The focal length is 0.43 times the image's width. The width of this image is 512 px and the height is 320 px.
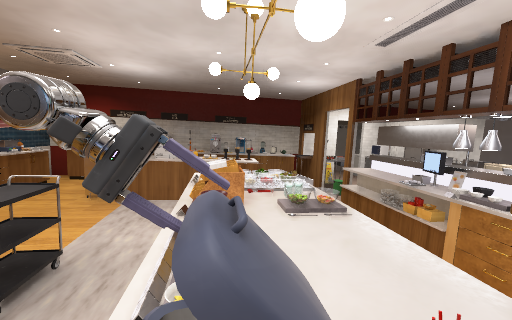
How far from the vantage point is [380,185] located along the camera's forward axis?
4114 millimetres

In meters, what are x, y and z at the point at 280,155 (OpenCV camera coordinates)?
(0.742, -0.136, 6.943)

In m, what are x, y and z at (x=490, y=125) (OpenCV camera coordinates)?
(5.132, -0.755, 5.016)

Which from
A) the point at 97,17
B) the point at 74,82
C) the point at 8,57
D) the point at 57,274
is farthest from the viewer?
the point at 74,82

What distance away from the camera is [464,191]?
261.0cm

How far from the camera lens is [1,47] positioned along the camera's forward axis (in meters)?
3.614

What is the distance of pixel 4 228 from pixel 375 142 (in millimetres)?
9019

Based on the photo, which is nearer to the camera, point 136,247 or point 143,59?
point 136,247

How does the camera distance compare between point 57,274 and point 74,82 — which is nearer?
point 57,274

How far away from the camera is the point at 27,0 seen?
86.40 inches

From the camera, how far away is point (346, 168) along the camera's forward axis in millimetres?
4589

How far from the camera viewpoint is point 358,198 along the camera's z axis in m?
4.201

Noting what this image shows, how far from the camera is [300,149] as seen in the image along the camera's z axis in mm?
7537

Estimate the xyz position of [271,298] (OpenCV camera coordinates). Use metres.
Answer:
(0.018, 0.158, 0.262)

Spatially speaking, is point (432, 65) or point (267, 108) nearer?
point (432, 65)

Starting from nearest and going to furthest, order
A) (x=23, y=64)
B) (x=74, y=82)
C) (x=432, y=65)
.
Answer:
(x=432, y=65) → (x=23, y=64) → (x=74, y=82)

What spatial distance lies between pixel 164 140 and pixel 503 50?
3283 mm

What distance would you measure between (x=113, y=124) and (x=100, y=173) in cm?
7.3

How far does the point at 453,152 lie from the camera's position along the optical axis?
5.797 m

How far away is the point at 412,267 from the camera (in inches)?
43.45

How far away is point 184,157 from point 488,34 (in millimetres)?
3586

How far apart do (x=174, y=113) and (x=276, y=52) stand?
458.9 cm

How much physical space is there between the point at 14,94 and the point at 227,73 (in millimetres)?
4589
